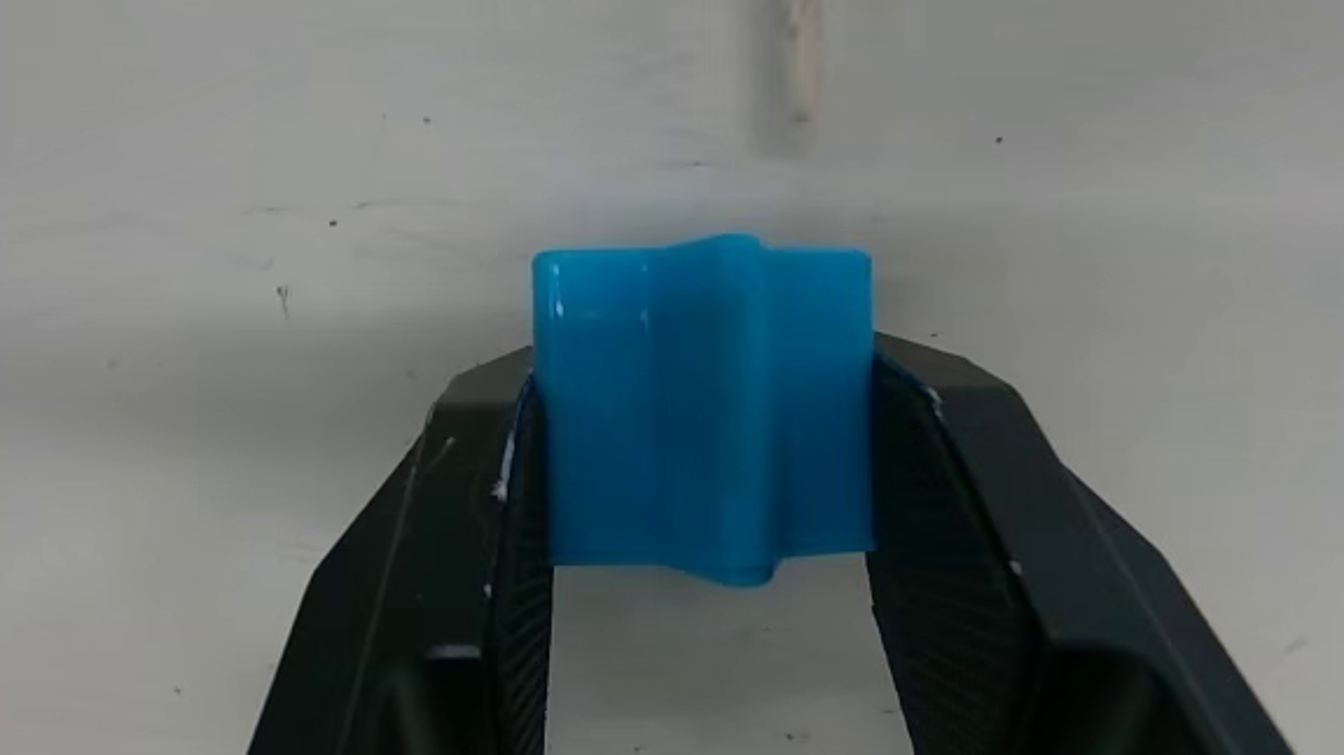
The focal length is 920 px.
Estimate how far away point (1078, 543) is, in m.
0.063
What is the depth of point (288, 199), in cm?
10.9
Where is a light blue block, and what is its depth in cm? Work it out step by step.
Pixel: (700, 377)
Opposite edges: (702, 241), (702, 573)
Span in pixels = 573 - 241 = 332 px
Physical span ≈ 2.9 cm
Distance = focal length · physical span / span in pixels = 920 · 2.9 / 332 = 8.0 cm
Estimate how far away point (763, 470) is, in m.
0.078
